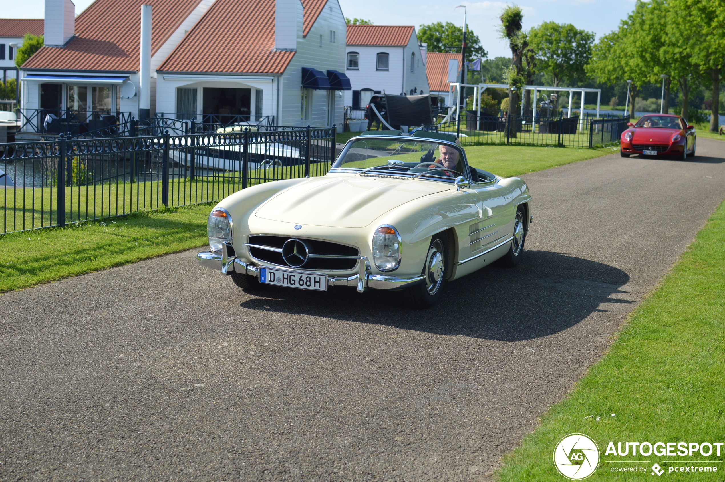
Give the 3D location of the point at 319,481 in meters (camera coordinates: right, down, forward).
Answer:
(-0.19, 1.09, 3.30)

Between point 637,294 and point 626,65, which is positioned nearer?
point 637,294

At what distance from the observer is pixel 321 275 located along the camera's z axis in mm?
5781

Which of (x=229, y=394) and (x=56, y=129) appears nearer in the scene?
(x=229, y=394)

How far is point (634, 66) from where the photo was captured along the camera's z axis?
215 feet

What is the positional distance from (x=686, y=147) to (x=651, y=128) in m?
1.27

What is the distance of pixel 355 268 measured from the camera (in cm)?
577

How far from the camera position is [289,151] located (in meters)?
14.4

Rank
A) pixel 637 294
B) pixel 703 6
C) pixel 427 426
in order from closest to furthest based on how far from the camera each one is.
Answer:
pixel 427 426
pixel 637 294
pixel 703 6

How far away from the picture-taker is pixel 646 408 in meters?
4.11

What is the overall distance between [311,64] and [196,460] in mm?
32301

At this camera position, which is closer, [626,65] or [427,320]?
[427,320]

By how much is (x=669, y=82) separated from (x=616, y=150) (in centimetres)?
4975

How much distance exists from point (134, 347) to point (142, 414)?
3.99ft

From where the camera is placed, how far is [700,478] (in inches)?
133

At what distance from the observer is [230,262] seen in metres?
6.17

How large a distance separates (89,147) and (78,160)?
0.81 ft

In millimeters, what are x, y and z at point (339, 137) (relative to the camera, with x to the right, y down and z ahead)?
(-1064, -4751, 33375)

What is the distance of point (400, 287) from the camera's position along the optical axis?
18.7 ft

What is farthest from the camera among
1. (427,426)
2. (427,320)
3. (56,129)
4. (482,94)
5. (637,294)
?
(482,94)

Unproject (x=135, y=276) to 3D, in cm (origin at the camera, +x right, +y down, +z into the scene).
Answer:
(-225, 35, 724)

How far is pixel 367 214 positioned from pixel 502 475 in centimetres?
294

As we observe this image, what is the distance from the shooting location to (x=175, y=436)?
371 cm
